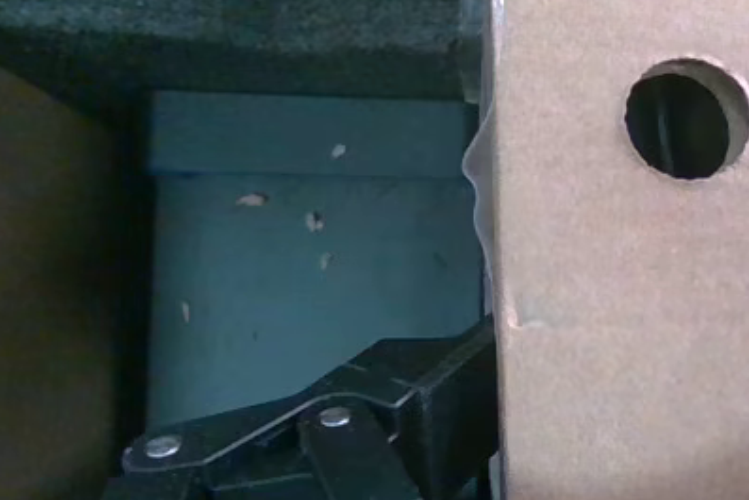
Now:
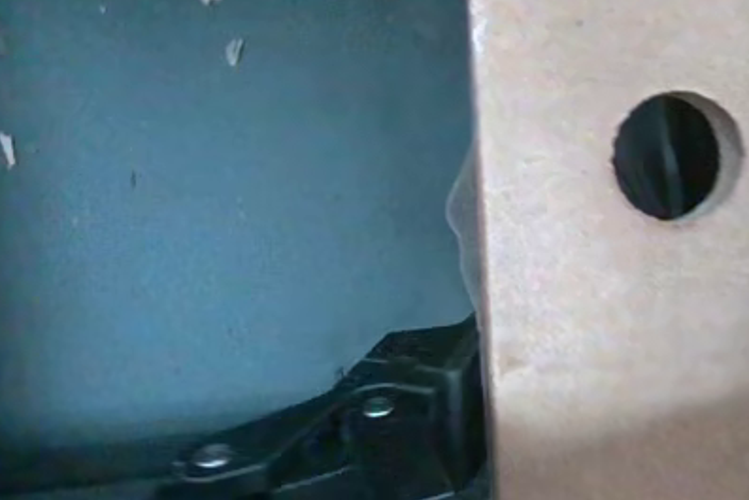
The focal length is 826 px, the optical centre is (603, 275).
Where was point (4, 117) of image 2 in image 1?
[187, 293]
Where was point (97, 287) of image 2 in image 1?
[226, 397]
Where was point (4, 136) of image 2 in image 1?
[185, 304]
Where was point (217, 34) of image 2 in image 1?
[317, 249]
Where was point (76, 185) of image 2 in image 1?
[223, 334]
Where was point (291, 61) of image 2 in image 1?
[359, 266]
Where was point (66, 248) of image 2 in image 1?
[212, 372]
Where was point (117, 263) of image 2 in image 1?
[241, 383]
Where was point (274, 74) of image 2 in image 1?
[348, 273]
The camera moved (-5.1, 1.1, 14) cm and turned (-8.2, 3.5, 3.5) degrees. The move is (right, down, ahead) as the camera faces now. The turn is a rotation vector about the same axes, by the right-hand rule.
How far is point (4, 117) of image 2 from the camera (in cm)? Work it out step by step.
Same point in image 1: (187, 293)
Lens distortion: too large to triangulate
Depth by eye ≈ 22.7 cm
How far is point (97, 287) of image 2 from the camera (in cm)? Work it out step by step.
Same point in image 1: (226, 397)
Lens distortion: small
Corrected for the turn = (226, 397) rotated by (8.2, -3.5, -3.5) degrees = (173, 304)
Disparity in x = 173 − 97 = 76 px
Pixels from centre = 173 − 603 = -430 px
Depth = (focal length × move right − pixels from centre × move ahead) / disparity = (826 × (-5.1) − (-430) × 14) / 76 = (-4212.6 − (-6020)) / 76 = 1807.4 / 76 = 23.8 cm
